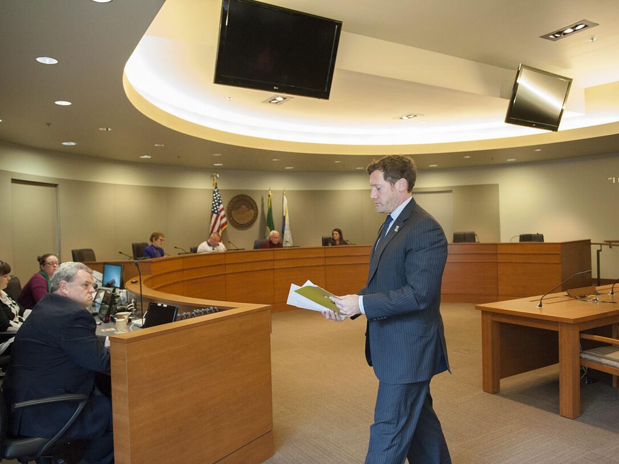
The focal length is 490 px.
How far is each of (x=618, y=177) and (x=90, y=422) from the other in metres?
11.1

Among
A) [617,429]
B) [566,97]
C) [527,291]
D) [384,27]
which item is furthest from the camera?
[527,291]

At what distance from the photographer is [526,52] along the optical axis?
6.13 metres

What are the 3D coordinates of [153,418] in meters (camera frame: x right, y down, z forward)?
(-0.75, 0.90, 2.33)

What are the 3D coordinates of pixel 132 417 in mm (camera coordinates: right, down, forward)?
(-814, 856, 2229)

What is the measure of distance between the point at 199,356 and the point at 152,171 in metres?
8.56

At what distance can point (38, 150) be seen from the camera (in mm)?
8266

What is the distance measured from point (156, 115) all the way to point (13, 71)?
218cm

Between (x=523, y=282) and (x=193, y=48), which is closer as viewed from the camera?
(x=193, y=48)

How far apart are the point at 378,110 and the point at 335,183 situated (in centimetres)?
439

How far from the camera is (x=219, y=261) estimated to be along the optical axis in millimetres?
8007

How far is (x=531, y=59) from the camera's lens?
6461 mm

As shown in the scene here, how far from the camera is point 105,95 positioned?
5080mm

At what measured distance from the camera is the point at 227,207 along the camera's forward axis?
37.6 feet

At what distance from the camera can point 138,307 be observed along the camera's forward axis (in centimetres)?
418

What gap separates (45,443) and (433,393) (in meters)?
3.16

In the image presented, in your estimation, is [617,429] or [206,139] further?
[206,139]

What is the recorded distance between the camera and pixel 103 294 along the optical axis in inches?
166

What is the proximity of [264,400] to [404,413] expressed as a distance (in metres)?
1.17

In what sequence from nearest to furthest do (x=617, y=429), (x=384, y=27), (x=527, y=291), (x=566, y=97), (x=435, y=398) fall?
1. (x=617, y=429)
2. (x=435, y=398)
3. (x=384, y=27)
4. (x=566, y=97)
5. (x=527, y=291)

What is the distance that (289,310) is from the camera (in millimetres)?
8856

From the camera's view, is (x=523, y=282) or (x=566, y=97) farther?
(x=523, y=282)

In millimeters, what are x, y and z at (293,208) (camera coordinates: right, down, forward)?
(-398, -585, 12309)
